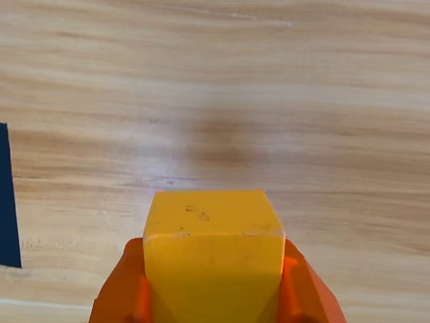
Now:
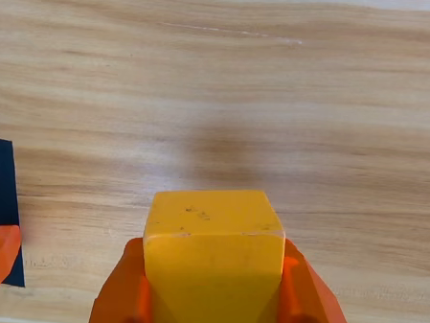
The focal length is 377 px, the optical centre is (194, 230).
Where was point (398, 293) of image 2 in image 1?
[386, 271]
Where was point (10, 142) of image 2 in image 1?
[4, 124]
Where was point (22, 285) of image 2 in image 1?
[19, 266]
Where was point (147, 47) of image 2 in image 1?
[139, 29]
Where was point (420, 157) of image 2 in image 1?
[407, 138]
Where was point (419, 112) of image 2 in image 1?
[406, 93]
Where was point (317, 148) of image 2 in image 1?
[306, 128]
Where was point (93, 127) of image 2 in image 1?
[87, 109]
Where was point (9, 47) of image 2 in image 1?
[2, 29]
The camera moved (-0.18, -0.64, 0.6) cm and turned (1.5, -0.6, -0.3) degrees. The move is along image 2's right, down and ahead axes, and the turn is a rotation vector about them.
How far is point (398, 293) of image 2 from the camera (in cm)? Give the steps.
In image 1: (386, 271)
Lens distortion: small
Corrected for the turn = (386, 271) rotated by (-1.5, 0.6, 0.3) degrees = (391, 282)
Shift in y = 282 - 293 = -11 px
Pixels from centre = 282 - 230 = 52 px
Depth = (focal length * move down - pixels from centre * move ahead) / shift = (377 * (-0.64) - 52 * 0.6) / (-11) = (-241.28 - 31.2) / (-11) = -272.48 / (-11) = 24.8 cm
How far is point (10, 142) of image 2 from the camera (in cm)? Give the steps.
In image 1: (4, 124)
Lens distortion: small
Corrected for the turn = (4, 124) rotated by (-1.5, 0.6, 0.3) degrees = (11, 134)
Shift in y = 134 - 142 = -8 px, too small to triangulate
Depth by eye ≈ 23.1 cm
